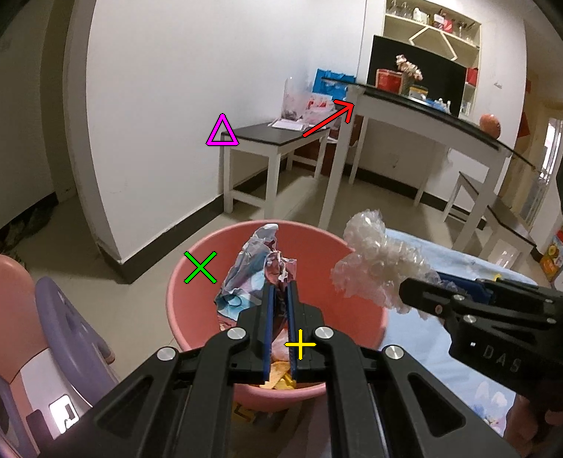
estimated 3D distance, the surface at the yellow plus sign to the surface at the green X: 202 mm
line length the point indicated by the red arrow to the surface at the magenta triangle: 612 mm
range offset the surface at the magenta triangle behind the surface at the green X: 738 mm
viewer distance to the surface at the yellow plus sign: 75 mm
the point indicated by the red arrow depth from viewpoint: 666 mm
